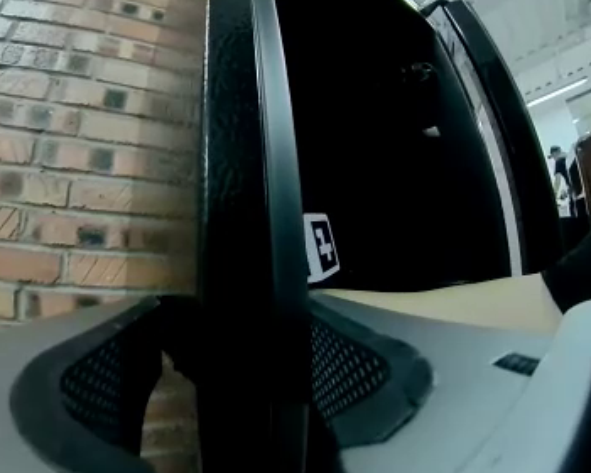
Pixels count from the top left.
<question>distance camera the spot at x=443, y=107
Tell me briefly.</question>
<answer>Roughly 310 millimetres.</answer>
<question>In this picture, how far from the camera is the black fridge door at x=233, y=71? Tell me briefly.</question>
<answer>Roughly 81 millimetres from the viewpoint.</answer>
<question>Could you work out the distance between the spot at x=243, y=163 and the black fridge door at x=233, y=71? Tell me briefly.</question>
<answer>~38 millimetres</answer>
<question>the depth at the spot at x=5, y=239? Tell me briefly.</question>
<answer>228 millimetres or so.</answer>
<question>Going by depth from the camera, is the spot at x=86, y=105 the nearer one relative to the spot at x=129, y=100? (Y/N)</question>
<answer>Y</answer>
<question>I want to know how far the spot at x=29, y=289 is from the camera. Tell me briefly.</question>
<answer>Somewhere near 254 millimetres.</answer>
<question>Taking depth into account, what's the distance between the spot at x=443, y=107 and the spot at x=29, y=289? Tell me briefly.</question>
<answer>About 640 millimetres.</answer>
<question>How far does the camera sit from the spot at x=216, y=125? Tell me briefly.</question>
<answer>Maybe 80 millimetres.</answer>
